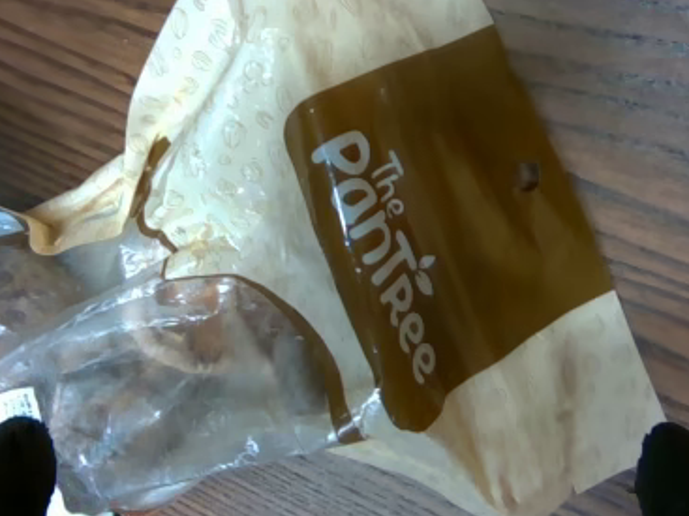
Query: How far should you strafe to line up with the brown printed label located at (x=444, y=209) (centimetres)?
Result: 1.9 to the right
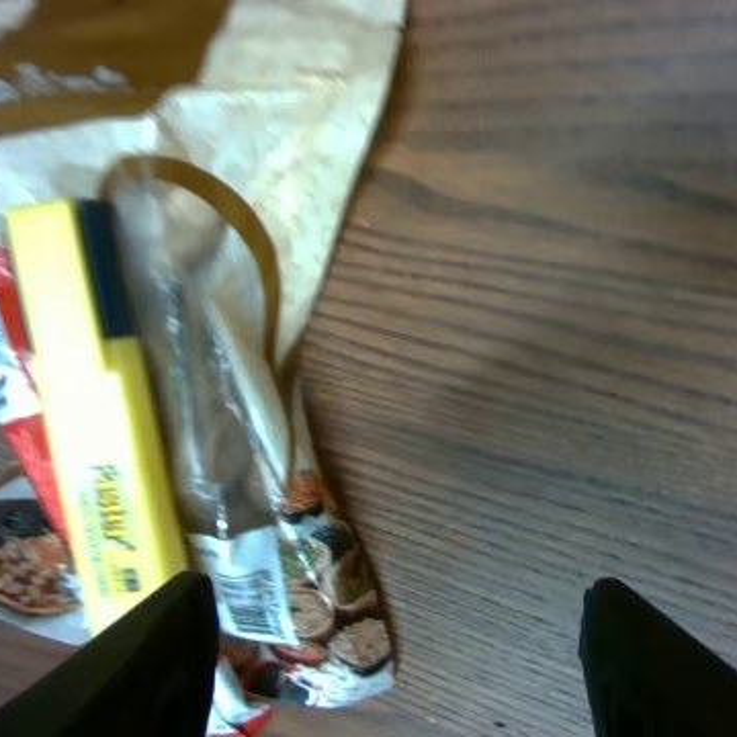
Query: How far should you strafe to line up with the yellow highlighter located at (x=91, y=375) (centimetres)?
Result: 7.3 to the left
